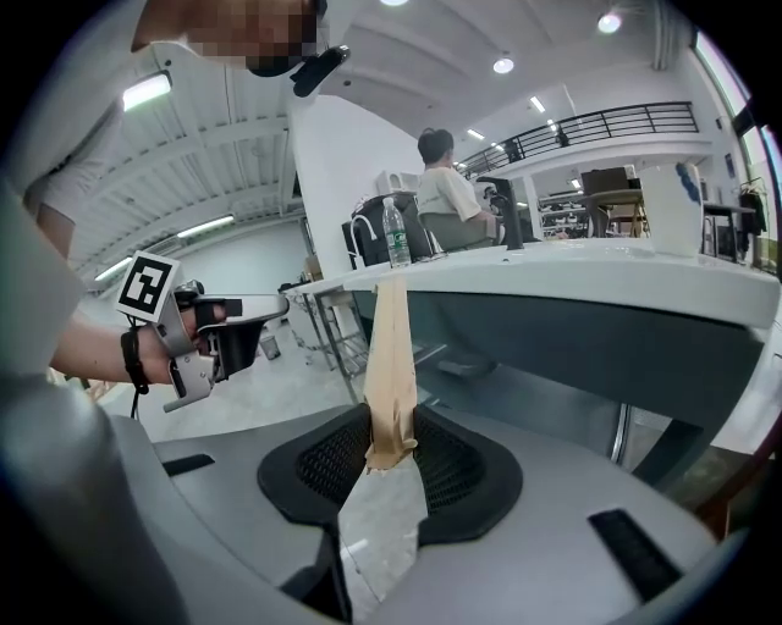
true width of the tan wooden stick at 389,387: 3.1 cm
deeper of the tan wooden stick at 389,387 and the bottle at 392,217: The bottle
